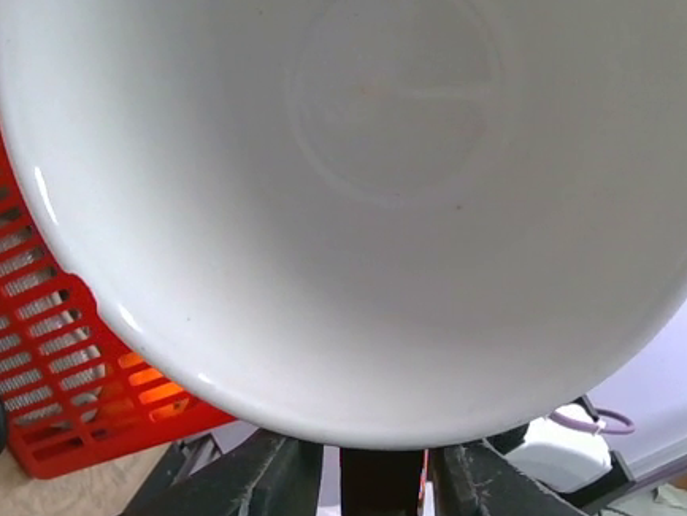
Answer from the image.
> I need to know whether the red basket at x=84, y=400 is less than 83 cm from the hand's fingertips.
yes
